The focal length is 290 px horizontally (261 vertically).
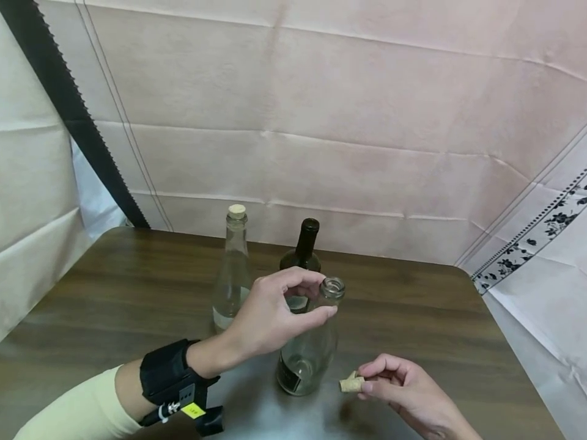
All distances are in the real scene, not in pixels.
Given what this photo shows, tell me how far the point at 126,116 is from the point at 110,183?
195 millimetres

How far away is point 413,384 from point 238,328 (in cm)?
25.8

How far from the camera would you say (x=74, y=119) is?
19.93 inches

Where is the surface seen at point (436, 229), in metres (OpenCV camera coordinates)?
(0.370, 0.026, 0.735)

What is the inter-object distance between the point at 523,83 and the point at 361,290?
0.56 metres

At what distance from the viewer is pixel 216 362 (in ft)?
1.01

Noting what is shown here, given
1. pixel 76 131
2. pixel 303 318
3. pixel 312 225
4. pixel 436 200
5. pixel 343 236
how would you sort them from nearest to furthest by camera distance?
pixel 303 318 < pixel 312 225 < pixel 76 131 < pixel 436 200 < pixel 343 236

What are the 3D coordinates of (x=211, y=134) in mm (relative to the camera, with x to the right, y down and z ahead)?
(-155, -180, 558)

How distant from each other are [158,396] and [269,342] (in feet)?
0.45

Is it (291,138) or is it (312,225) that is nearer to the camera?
(312,225)

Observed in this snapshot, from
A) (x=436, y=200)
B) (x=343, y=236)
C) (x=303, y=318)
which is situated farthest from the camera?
(x=343, y=236)

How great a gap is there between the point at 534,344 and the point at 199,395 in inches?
30.60

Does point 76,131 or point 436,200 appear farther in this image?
point 436,200

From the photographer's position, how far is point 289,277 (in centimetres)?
33.7

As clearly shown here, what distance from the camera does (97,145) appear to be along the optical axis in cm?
55.8

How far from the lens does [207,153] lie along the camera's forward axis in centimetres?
58.6

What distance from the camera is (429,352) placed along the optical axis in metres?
0.60

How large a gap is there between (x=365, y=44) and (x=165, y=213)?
1.932 ft

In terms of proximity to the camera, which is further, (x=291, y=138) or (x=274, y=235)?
(x=274, y=235)

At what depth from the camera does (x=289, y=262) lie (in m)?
0.51

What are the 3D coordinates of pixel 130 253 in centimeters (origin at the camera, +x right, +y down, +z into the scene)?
(-40.4, 9.3, 73.4)

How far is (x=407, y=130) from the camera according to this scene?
532 millimetres

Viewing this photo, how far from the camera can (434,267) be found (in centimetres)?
84.3
